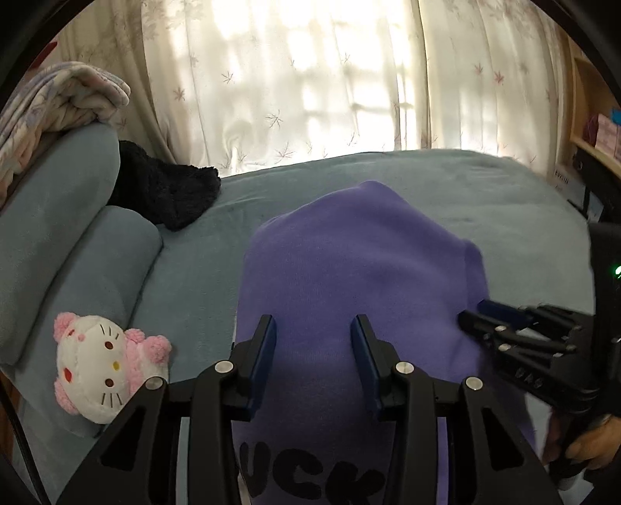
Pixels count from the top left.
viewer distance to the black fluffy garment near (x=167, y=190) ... 655 mm
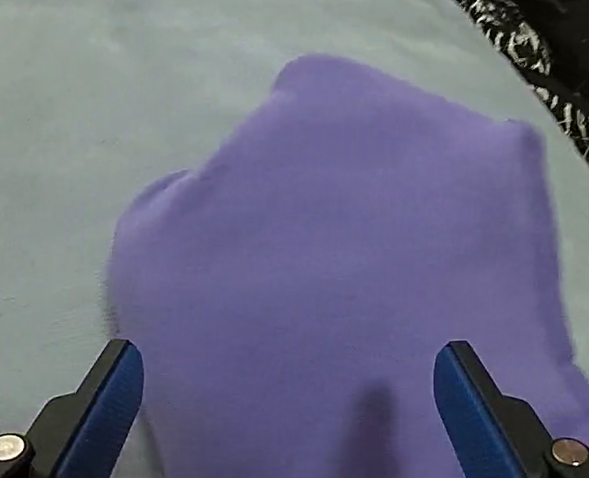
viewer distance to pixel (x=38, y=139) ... 263 mm
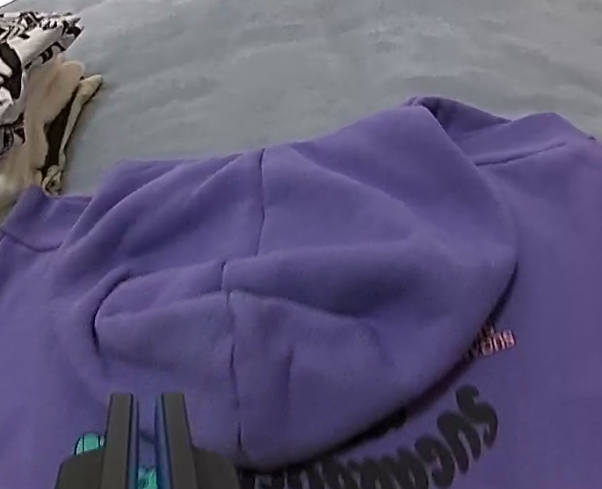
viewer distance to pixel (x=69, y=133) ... 540 mm
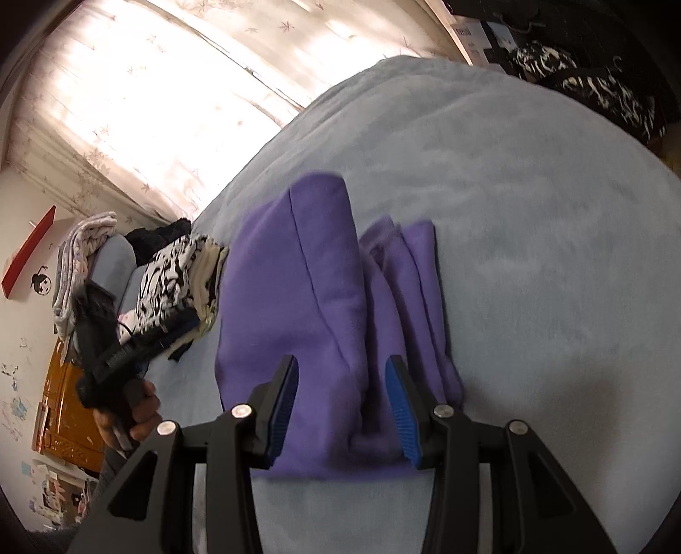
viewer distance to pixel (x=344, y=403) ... 165 mm
